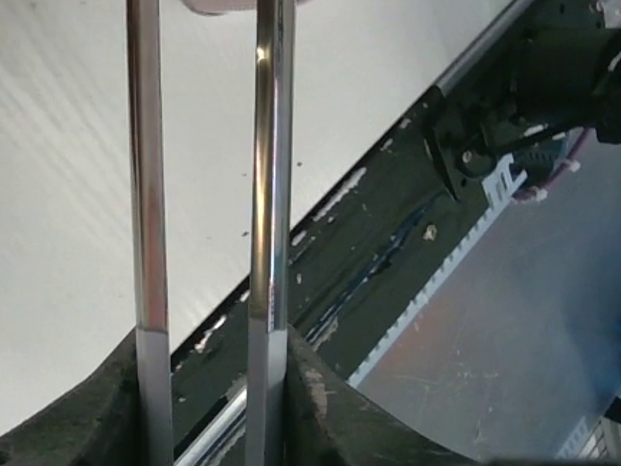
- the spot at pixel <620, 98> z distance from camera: 37.8 centimetres.
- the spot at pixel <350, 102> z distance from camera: 36.2 centimetres.
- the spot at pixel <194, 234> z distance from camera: 31.0 centimetres.
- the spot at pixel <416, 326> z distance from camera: 45.7 centimetres.
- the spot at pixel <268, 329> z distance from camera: 10.7 centimetres.
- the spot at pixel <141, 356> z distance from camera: 10.9 centimetres.
